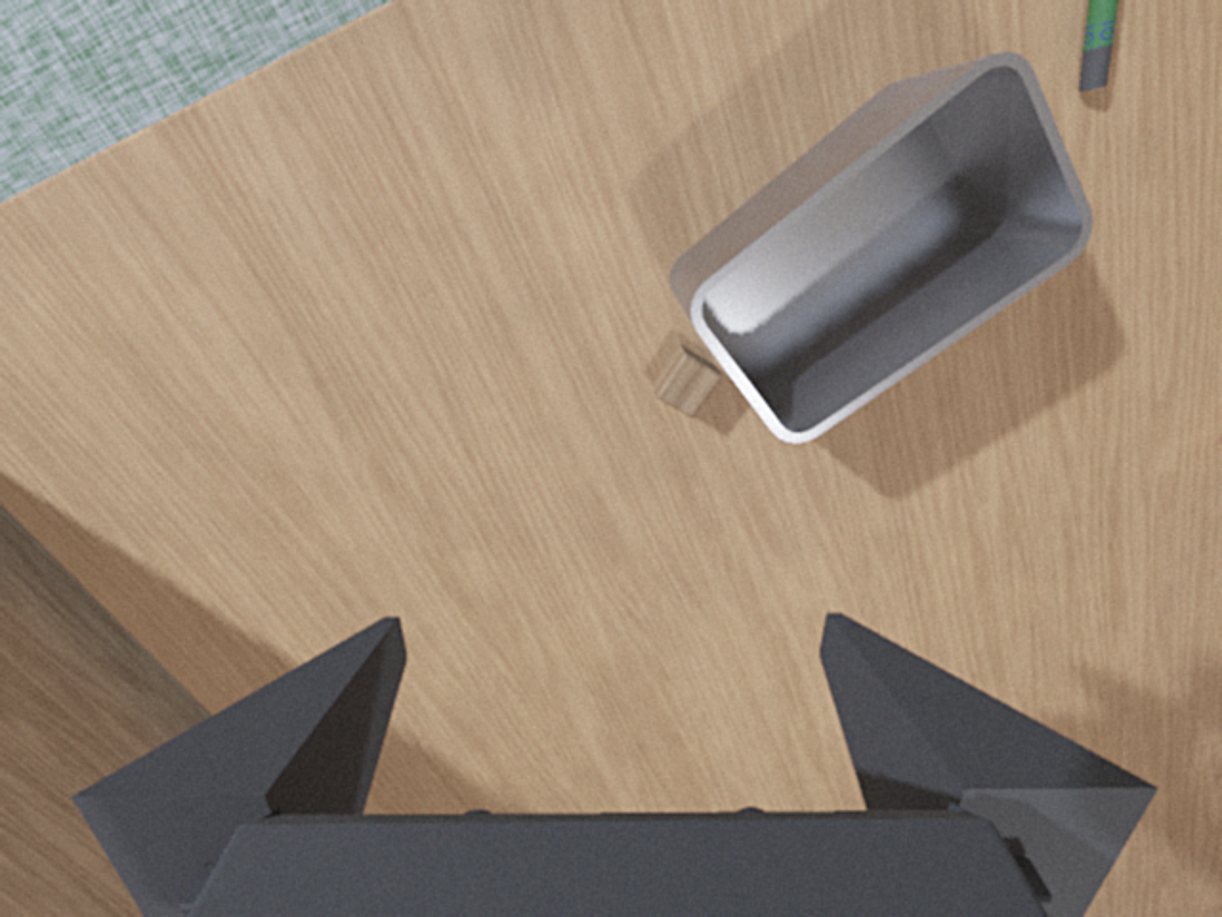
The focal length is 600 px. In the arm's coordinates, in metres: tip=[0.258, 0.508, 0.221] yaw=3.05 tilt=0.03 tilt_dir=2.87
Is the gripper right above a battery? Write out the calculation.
Battery: at (1098, 44)
Where the gripper would land: (600, 361)
Gap right in the picture ≈ 0.219 m
Gap up in the picture ≈ 0.141 m
Picture right, in the arm's axes = (cos(yaw), sin(yaw)) = (cos(3.05), sin(3.05)) = (-0.996, 0.091)
Picture up, in the arm's axes = (-sin(yaw), cos(yaw)) = (-0.091, -0.996)
Move = gap right × picture right + gap up × picture up = 0.219 × (-0.996, 0.091) + 0.141 × (-0.091, -0.996) = (-0.231, -0.121) m
New position = tip + move = (0.258, 0.508) + (-0.231, -0.121) = (0.027, 0.387) m
Length of the move = √((-0.231)² + (-0.121)²) = 0.261 m
Lined up (within 0.02 m)? 0.261 ≥ 0.02, so no
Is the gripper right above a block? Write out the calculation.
Block: at (686, 381)
Where the gripper would land: (600, 361)
Gap right in the picture ≈ 0.044 m
Gap up in the picture ≈ -0.005 m
Picture right, in the arm's axes = (cos(yaw), sin(yaw)) = (cos(3.05), sin(3.05)) = (-0.996, 0.091)
Picture up, in the arm's axes = (-sin(yaw), cos(yaw)) = (-0.091, -0.996)
Move = gap right × picture right + gap up × picture up = 0.044 × (-0.996, 0.091) + (-0.005) × (-0.091, -0.996) = (-0.043, 0.009) m
New position = tip + move = (0.258, 0.508) + (-0.043, 0.009) = (0.215, 0.517) m
Length of the move = √((-0.043)² + 0.009²) = 0.044 m
Lined up (within 0.02 m)? 0.044 ≥ 0.02, so no
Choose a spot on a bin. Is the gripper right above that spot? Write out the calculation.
Bin: at (886, 241)
Where the gripper would land: (600, 361)
Gap right in the picture ≈ 0.144 m
Gap up in the picture ≈ 0.059 m
Picture right, in the arm's axes = (cos(yaw), sin(yaw)) = (cos(3.05), sin(3.05)) = (-0.996, 0.091)
Picture up, in the arm's axes = (-sin(yaw), cos(yaw)) = (-0.091, -0.996)
Move = gap right × picture right + gap up × picture up = 0.144 × (-0.996, 0.091) + 0.059 × (-0.091, -0.996) = (-0.149, -0.046) m
New position = tip + move = (0.258, 0.508) + (-0.149, -0.046) = (0.109, 0.462) m
Length of the move = √((-0.149)² + (-0.046)²) = 0.156 m
Lined up (within 0.02 m)? 0.156 ≥ 0.02, so no
